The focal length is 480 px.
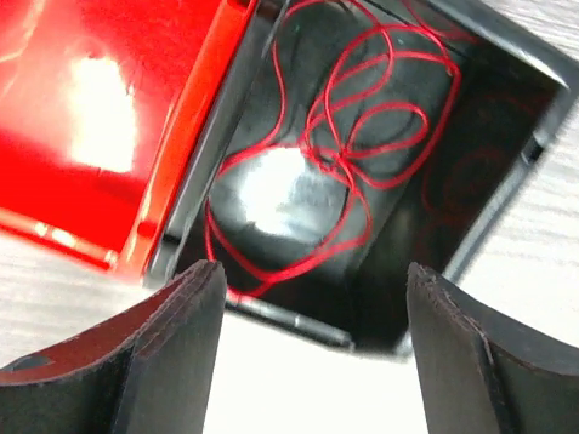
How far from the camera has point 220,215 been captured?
26.2cm

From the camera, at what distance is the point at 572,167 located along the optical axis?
0.261 metres

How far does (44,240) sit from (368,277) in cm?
16.0

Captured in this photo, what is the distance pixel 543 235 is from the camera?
0.277 m

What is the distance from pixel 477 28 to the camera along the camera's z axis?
15.6cm

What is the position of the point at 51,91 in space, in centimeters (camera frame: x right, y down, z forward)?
(-11.3, -6.0, 23.5)

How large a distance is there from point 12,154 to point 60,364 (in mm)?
206

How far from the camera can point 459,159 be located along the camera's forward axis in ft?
0.705

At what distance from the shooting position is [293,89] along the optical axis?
0.776 feet

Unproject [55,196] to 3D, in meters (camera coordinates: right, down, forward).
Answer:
(-0.111, -0.010, 0.234)

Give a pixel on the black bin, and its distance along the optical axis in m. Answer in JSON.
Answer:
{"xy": [506, 175], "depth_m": 0.179}

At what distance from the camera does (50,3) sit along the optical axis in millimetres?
220

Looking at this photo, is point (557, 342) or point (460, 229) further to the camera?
point (460, 229)

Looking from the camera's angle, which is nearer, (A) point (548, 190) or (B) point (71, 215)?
(B) point (71, 215)

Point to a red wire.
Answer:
(363, 146)

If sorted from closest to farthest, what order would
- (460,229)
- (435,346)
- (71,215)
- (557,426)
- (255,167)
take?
(557,426) < (435,346) < (460,229) < (71,215) < (255,167)

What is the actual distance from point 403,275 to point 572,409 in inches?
6.96

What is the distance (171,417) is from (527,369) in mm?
71

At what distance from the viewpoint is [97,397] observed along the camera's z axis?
6.8 centimetres
